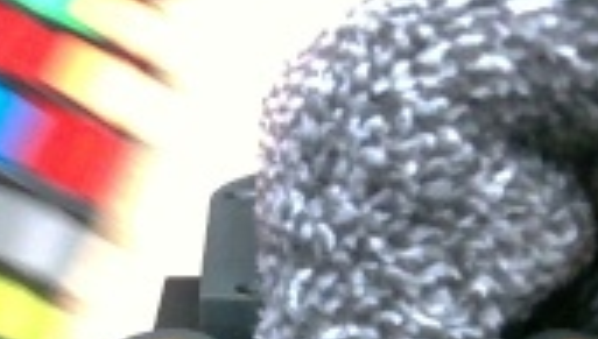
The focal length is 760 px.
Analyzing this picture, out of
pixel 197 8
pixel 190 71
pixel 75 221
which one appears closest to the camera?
pixel 75 221

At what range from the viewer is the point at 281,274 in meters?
0.074

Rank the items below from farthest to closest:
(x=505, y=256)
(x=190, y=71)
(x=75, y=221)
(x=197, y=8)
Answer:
(x=197, y=8)
(x=190, y=71)
(x=75, y=221)
(x=505, y=256)

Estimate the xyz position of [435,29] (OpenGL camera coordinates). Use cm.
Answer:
(1.2, 1.2, -6.9)

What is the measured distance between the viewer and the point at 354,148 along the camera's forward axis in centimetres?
7.1

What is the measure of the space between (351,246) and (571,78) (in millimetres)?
24

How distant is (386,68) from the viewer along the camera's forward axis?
0.230 feet

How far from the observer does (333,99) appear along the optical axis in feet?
0.238

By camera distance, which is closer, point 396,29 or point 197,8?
point 396,29

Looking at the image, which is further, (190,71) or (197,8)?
(197,8)

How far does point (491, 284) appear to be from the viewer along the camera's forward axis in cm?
6.9

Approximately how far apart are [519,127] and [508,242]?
0.010 m

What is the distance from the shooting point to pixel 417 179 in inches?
2.71

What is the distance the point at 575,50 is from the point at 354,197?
23mm

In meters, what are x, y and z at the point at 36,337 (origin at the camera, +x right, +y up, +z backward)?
(-0.042, -0.027, -0.120)

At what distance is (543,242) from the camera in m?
0.070

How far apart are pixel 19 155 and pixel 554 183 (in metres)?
0.076

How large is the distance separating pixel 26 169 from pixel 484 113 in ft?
0.231

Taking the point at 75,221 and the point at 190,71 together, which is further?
the point at 190,71

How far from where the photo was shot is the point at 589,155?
7.3cm

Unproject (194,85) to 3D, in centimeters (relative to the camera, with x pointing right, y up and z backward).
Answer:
(-6.4, 5.1, -46.4)

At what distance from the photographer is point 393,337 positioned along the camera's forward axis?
0.223 ft
